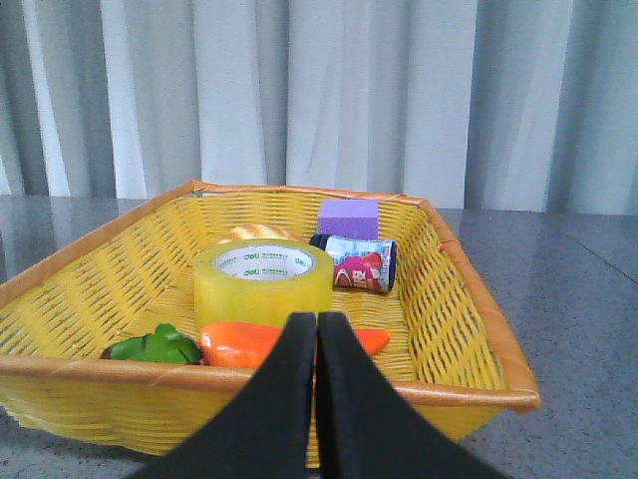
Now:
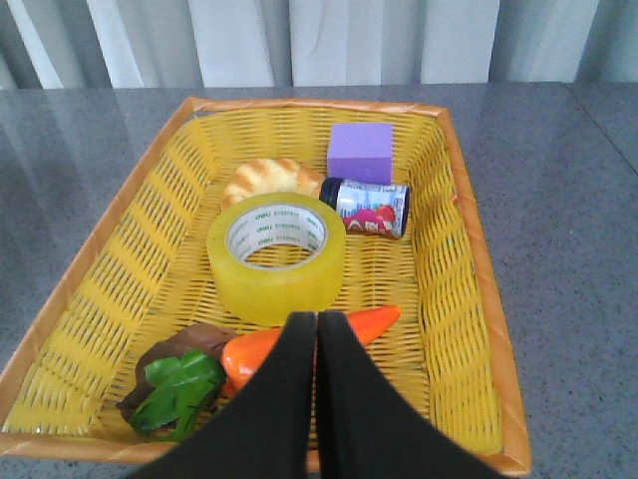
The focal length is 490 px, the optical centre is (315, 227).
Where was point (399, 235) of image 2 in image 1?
[386, 285]
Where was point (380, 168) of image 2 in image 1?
[367, 230]
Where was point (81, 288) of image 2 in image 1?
[60, 275]
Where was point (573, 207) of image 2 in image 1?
[556, 285]
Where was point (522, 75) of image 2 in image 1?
[495, 205]
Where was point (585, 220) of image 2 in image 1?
[570, 294]
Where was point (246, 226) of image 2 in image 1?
[234, 263]
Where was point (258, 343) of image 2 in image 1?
[239, 327]
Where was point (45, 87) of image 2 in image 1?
[52, 194]
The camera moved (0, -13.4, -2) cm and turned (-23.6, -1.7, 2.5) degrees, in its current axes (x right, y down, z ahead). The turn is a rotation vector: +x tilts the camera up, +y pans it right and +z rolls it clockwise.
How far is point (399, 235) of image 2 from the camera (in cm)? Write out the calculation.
In image 1: (386, 285)
Lens distortion: small
With the camera's turn undone = (386, 285) rotated by (23.6, 1.7, -2.5) degrees = (402, 75)
Disparity in y = 75 - 235 = -160 px
Pixels from centre = 75 - 227 = -152 px
Depth = (focal length * move down - pixels from centre * move ahead) / disparity = (490 * (-13.4) - (-152) * (-2)) / (-160) = (-6566 - 304) / (-160) = -6870 / (-160) = 42.9 cm
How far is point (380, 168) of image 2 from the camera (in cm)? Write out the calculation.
In image 1: (367, 230)
Lens distortion: small
With the camera's turn undone = (367, 230) rotated by (23.6, 1.7, -2.5) degrees = (383, 13)
Disparity in y = 13 - 168 = -155 px
Pixels from centre = 13 - 227 = -214 px
Depth = (focal length * move down - pixels from centre * move ahead) / disparity = (490 * (-13.4) - (-214) * (-2)) / (-155) = (-6566 - 428) / (-155) = -6994 / (-155) = 45.1 cm
